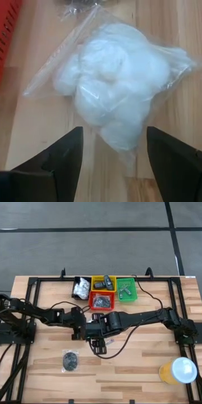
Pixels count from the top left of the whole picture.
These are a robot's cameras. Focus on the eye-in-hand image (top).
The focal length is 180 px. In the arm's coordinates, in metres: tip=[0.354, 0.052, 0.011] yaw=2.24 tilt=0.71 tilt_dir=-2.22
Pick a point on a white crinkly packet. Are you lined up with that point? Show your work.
White crinkly packet: at (114, 106)
Going straight down, the gripper lands at: (117, 134)
Error right in the picture ~ -0.001 m
Error up in the picture ~ 0.016 m
Picture right, in the arm's axes = (cos(yaw), sin(yaw)) = (cos(2.24), sin(2.24)) = (-0.620, 0.784)
Picture up, in the arm's axes = (-sin(yaw), cos(yaw)) = (-0.784, -0.620)
Move = error right * picture right + error up * picture up = -0.001 * (-0.620, 0.784) + 0.016 * (-0.784, -0.620) = (-0.012, -0.011) m
Target = tip + move = (0.354, 0.052) + (-0.012, -0.011) = (0.342, 0.041) m
Distance to move = sqrt((-0.012)**2 + (-0.011)**2) = 0.016 m
Lined up (within 0.02 m)? 0.016 < 0.02, so yes
